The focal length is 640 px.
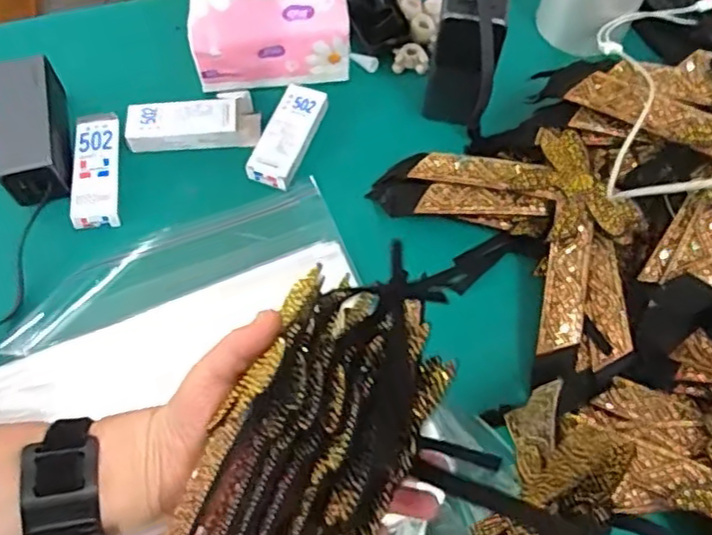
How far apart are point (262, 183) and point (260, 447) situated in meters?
0.299

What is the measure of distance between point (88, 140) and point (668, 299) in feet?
1.621

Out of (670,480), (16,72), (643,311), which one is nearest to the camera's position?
(670,480)

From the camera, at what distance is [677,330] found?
1.555ft

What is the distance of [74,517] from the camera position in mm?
315

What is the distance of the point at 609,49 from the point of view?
54.4 centimetres

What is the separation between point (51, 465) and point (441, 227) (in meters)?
0.340

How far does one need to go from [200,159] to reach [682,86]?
0.406 metres

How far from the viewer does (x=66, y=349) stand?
48.3 cm

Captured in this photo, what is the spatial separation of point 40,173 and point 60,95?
0.101m

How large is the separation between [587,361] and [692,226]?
126 millimetres

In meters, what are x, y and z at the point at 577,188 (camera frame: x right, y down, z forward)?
(0.174, -0.062, 0.504)

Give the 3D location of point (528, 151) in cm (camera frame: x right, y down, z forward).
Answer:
(14.7, -9.9, 54.5)

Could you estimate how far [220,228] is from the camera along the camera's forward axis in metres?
0.547

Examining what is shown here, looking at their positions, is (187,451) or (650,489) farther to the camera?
(650,489)

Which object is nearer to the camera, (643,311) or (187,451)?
(187,451)

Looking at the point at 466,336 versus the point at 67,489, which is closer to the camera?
the point at 67,489

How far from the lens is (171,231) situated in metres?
0.542

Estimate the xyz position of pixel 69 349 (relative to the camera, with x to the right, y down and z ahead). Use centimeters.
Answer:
(-21.9, 6.2, 48.3)

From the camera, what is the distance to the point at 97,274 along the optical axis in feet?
1.692

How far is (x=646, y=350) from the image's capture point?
0.482m

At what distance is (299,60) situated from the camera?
22.80 inches

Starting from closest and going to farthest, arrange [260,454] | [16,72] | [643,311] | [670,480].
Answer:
[260,454] → [670,480] → [643,311] → [16,72]
